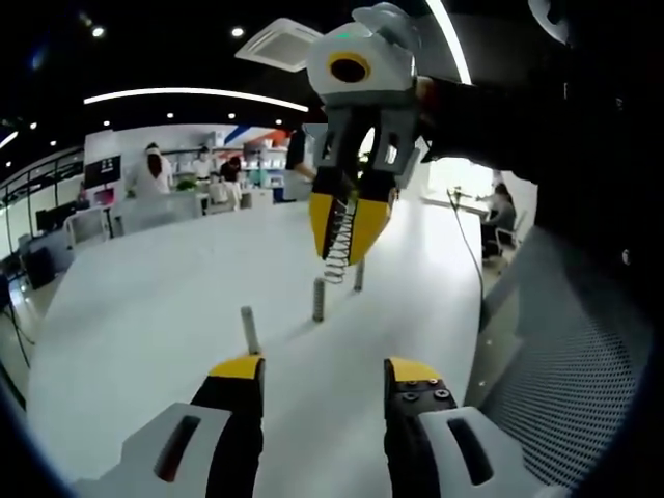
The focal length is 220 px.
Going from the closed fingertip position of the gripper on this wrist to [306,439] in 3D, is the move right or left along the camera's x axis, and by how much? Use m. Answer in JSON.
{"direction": "left", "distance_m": 0.021}

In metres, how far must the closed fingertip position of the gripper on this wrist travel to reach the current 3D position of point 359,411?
0.09

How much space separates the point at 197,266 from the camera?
0.43m

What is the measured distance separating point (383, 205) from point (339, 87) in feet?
0.31

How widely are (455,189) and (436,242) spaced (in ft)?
12.15

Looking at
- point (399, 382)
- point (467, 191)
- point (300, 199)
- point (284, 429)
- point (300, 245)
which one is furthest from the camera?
point (467, 191)

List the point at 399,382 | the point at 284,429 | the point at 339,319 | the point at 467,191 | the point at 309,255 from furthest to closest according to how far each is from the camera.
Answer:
1. the point at 467,191
2. the point at 309,255
3. the point at 339,319
4. the point at 284,429
5. the point at 399,382

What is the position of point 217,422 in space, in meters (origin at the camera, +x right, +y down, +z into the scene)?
(-0.035, 0.052, 0.048)

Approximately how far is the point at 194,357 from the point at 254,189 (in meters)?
3.56

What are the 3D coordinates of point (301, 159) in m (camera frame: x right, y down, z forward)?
(-0.203, -0.707, 1.475)

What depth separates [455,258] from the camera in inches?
20.82

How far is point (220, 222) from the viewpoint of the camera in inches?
34.59

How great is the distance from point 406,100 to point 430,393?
0.18m

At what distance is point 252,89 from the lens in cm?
317.9

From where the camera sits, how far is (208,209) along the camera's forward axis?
2594 millimetres

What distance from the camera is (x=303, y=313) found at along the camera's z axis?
29.4 cm

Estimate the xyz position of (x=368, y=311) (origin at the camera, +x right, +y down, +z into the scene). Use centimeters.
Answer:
(5.6, 7.8, 30.4)

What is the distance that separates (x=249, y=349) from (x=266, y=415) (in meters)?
0.08

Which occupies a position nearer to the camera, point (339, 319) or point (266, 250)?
point (339, 319)

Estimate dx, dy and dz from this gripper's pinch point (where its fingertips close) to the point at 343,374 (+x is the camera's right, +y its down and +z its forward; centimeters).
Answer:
(1.1, 5.8, 8.1)

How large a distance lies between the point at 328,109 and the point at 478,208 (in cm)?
390.8

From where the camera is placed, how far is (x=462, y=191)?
3499 mm

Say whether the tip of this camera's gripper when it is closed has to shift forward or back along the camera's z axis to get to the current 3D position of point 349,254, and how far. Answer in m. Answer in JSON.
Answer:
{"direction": "forward", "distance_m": 0.035}

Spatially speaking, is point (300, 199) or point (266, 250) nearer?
point (266, 250)

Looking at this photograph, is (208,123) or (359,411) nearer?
(359,411)

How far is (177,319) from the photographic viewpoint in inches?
9.81

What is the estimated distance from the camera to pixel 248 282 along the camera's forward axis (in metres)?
0.37
